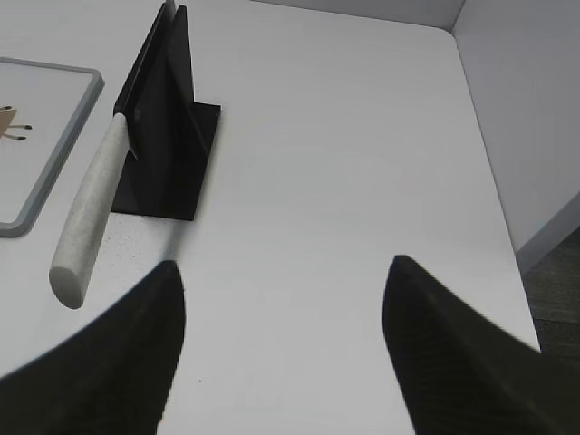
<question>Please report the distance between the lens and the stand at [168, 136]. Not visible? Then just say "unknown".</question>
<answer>40.0 centimetres</answer>
